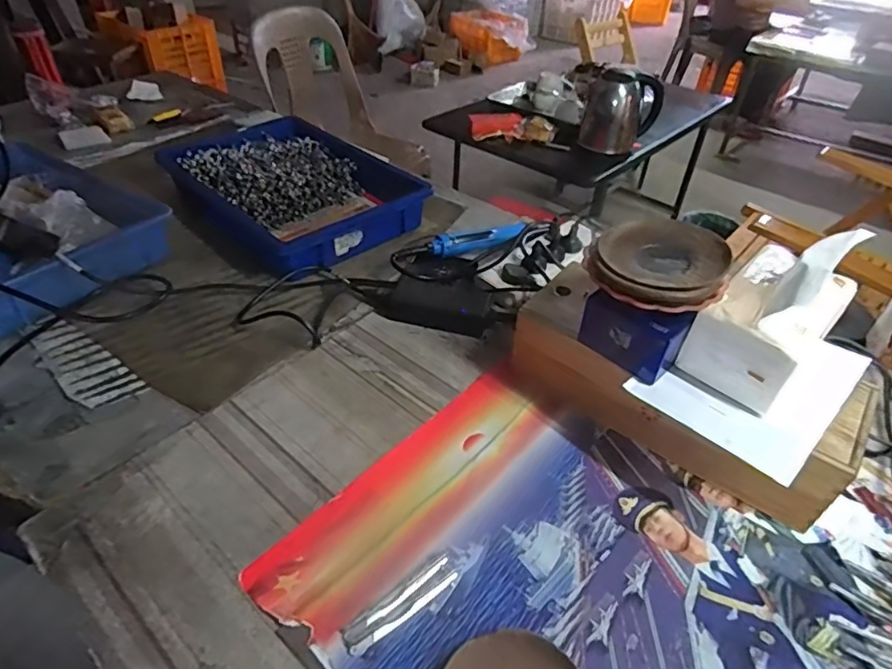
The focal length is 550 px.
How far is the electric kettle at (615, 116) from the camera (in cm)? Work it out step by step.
Edge pixels: (632, 68), (609, 155)
Physical span ≈ 23.6 cm
Span in the image = √((632 - 609)² + (155 - 68)²) = 90 px
Depth = focal length · physical span / span in the image = 550 · 23.6 / 90 = 144.2 cm
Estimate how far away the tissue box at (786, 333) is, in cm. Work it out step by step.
Edge pixels: (862, 228), (728, 400)
Physical span ≈ 20.4 cm
Span in the image = √((862 - 728)² + (400 - 228)²) = 218 px
Depth = focal length · physical span / span in the image = 550 · 20.4 / 218 = 51.5 cm
